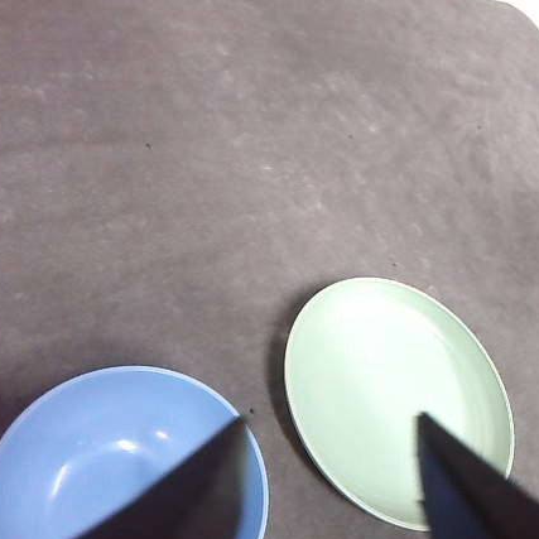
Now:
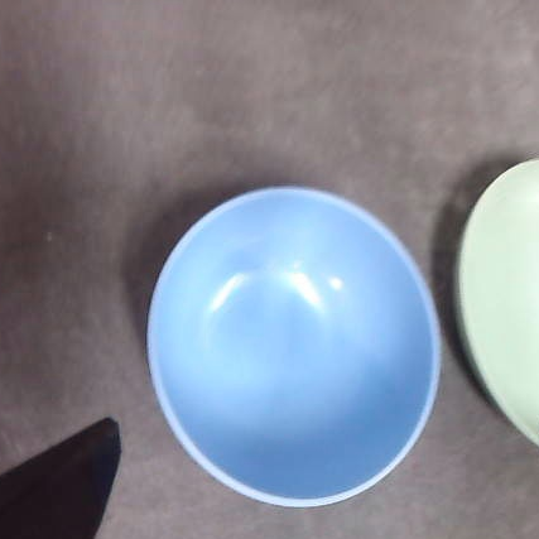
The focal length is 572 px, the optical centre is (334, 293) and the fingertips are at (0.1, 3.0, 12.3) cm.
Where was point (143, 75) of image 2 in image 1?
out of view
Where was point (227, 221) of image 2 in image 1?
[43, 416]
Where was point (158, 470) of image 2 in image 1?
out of view
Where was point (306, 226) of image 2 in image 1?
[125, 398]
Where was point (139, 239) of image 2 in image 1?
out of view
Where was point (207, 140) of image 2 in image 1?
[34, 349]
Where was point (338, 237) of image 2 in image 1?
[159, 399]
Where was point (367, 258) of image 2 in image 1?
[190, 408]
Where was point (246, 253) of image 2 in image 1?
[72, 438]
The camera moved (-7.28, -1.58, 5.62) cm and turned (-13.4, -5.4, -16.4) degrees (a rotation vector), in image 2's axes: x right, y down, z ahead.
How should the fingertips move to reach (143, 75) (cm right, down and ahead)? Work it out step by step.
In image 1: out of view, so can't triangulate
Estimated depth ≈ 29.2 cm
Right of the camera = (x - centre x) * depth / focal length = (143 - 334) * 29.2 / 572 = -9.8 cm
Down from the camera = (y - centre y) * depth / focal length = (75 - 293) * 29.2 / 572 = -11.1 cm
From the fingertips = (right, down, depth) - fingertips = (-9.8, -11.1, 29.2) - (0.1, 3.0, 12.3) = (-9.9, -14.1, 16.9) cm
Between the fingers? no
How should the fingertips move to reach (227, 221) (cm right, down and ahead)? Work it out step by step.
In image 1: (43, 416)
Lens distortion: small
With the camera's turn undone = (43, 416) rotated by (13.4, 5.4, 16.4) degrees = (106, 205)
Shift in x = 106 - 227 = -121 px
Pixels from centre = 106 - 334 = -228 px
Depth = (focal length * move right - pixels from centre * move ahead) / shift = (572 * (-7.28) - (-228) * 5.62) / (-121) = (-4164.16 - (-1281.36)) / (-121) = -2882.8 / (-121) = 23.8 cm
Right of the camera = (x - centre x) * depth / focal length = (227 - 334) * 23.8 / 572 = -4.5 cm
Down from the camera = (y - centre y) * depth / focal length = (221 - 293) * 23.8 / 572 = -3.0 cm
From the fingertips = (right, down, depth) - fingertips = (-4.5, -3.0, 23.8) - (0.1, 3.0, 12.3) = (-4.6, -6.0, 11.5) cm
Between the fingers? no
